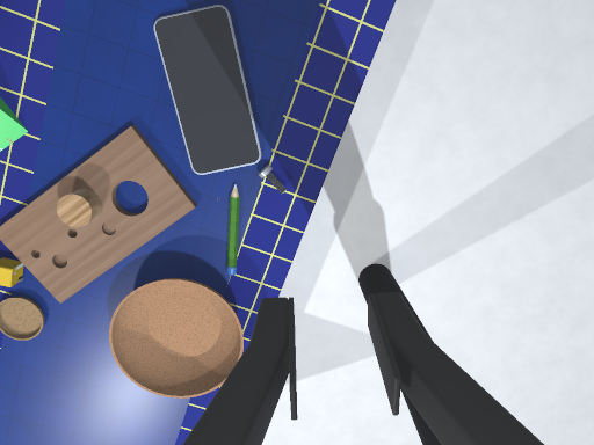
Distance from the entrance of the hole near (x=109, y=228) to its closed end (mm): 4
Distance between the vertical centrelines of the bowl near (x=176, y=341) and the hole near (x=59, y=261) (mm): 148
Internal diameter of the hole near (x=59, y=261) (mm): 16
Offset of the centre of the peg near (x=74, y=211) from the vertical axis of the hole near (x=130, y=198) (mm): 46
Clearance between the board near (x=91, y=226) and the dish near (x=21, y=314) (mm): 25
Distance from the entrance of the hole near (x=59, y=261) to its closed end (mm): 6
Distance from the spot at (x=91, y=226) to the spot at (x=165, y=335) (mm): 147
